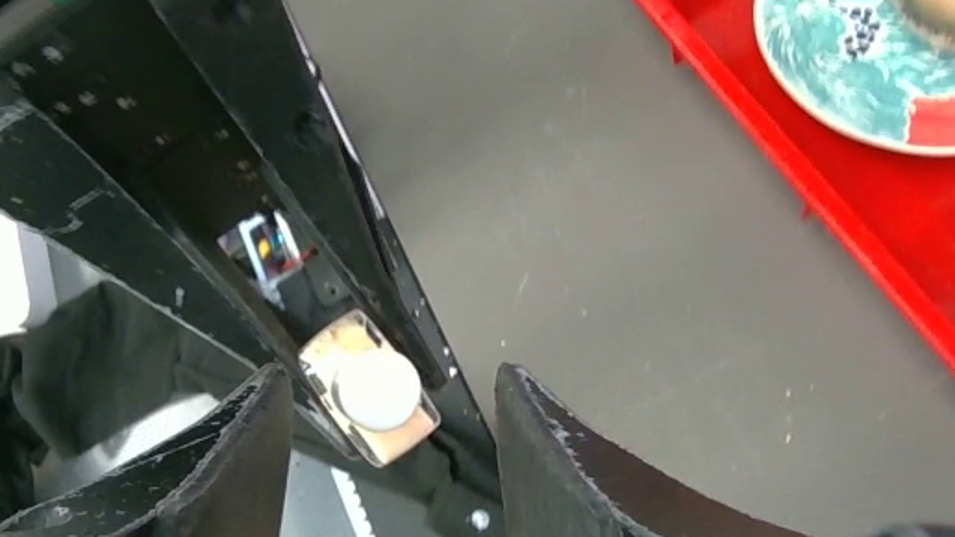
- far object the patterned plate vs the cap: the patterned plate
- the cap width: 2 centimeters
